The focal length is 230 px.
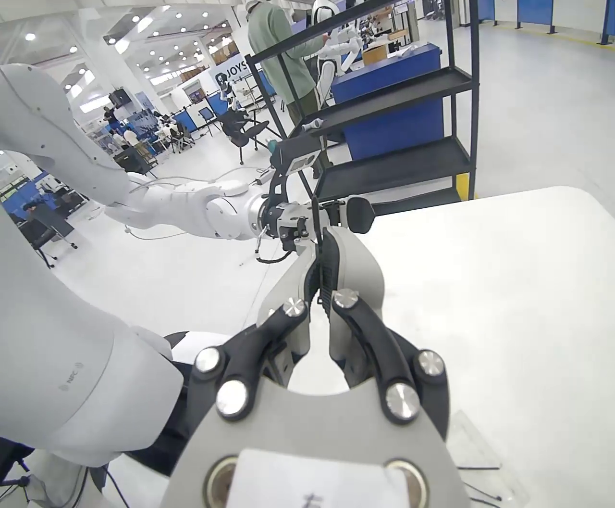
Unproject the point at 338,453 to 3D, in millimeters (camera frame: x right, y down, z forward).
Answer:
(5, 51, 53)

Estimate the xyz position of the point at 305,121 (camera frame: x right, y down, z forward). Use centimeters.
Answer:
(-6.5, -68.9, 131.3)

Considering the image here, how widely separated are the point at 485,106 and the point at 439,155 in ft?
6.334

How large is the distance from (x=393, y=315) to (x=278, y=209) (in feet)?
0.843

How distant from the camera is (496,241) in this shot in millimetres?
414

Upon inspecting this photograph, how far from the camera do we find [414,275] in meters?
0.425

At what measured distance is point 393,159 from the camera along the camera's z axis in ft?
4.210

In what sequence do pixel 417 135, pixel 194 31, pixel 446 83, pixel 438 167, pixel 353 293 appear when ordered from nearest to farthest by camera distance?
pixel 353 293 → pixel 446 83 → pixel 438 167 → pixel 417 135 → pixel 194 31

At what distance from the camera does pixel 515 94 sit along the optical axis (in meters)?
2.323

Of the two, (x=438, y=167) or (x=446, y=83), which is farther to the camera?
(x=438, y=167)

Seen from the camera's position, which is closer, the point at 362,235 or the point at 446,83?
the point at 362,235

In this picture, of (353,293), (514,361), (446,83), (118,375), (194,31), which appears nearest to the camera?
(353,293)

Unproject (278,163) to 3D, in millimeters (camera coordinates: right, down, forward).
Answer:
(-48, -99, 289)

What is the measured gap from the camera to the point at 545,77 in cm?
237.9

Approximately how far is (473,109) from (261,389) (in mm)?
1142

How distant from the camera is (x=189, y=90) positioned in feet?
16.726

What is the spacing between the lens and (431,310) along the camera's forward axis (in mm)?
370

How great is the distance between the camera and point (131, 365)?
358 mm

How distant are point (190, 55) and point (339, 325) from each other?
7.746 metres

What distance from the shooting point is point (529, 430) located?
22.9 centimetres

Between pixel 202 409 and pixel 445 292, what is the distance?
0.406 meters

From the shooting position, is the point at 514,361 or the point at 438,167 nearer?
the point at 514,361

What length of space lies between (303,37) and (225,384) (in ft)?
3.906
